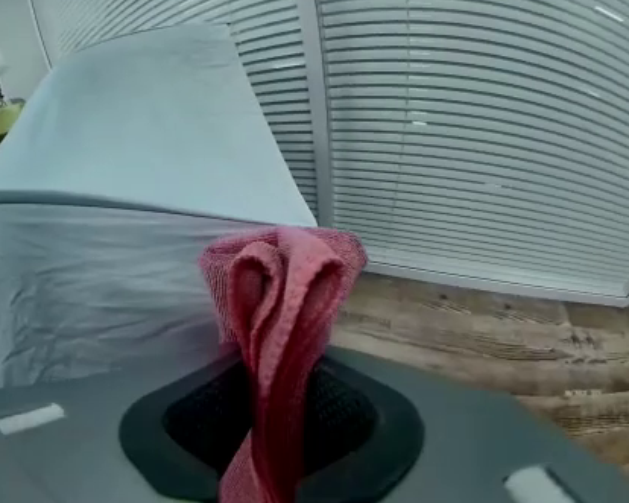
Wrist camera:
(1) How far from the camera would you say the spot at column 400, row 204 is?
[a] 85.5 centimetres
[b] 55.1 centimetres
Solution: [b] 55.1 centimetres
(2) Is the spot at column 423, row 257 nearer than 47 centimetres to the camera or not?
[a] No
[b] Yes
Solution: [a] No
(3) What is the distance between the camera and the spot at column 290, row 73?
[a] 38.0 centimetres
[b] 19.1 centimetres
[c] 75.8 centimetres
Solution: [a] 38.0 centimetres
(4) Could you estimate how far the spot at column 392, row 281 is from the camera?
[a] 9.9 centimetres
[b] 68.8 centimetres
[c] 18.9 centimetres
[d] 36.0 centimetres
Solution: [b] 68.8 centimetres
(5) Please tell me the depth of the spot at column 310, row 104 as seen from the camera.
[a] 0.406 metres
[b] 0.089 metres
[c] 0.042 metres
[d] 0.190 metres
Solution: [a] 0.406 metres
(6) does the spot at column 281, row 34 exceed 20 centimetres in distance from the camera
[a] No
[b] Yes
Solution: [b] Yes
